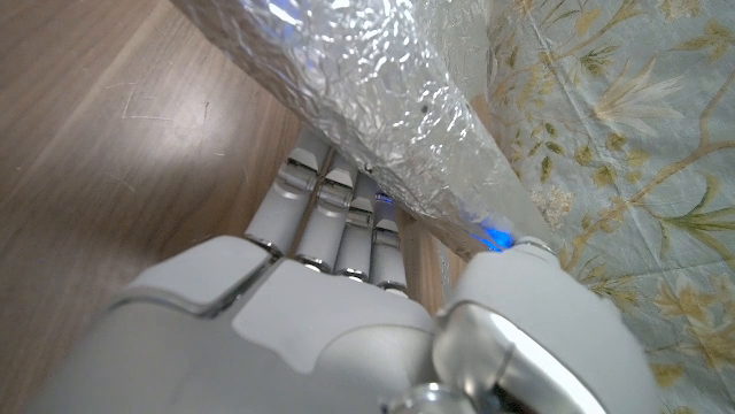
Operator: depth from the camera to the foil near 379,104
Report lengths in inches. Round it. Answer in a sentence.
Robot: Seen from the camera, the foil near 379,104 lies at a depth of 3 inches.
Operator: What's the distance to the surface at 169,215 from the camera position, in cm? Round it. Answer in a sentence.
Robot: From the viewpoint of this photo, the surface at 169,215 is 18 centimeters away.
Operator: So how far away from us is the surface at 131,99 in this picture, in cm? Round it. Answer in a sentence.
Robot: Seen from the camera, the surface at 131,99 lies at a depth of 19 centimeters.
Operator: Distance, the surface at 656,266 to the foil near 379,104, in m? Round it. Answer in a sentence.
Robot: The surface at 656,266 and the foil near 379,104 are 0.50 meters apart.
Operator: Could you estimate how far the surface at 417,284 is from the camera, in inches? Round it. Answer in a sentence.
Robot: The range from the camera to the surface at 417,284 is 12 inches.
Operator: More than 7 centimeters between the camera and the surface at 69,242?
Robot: yes
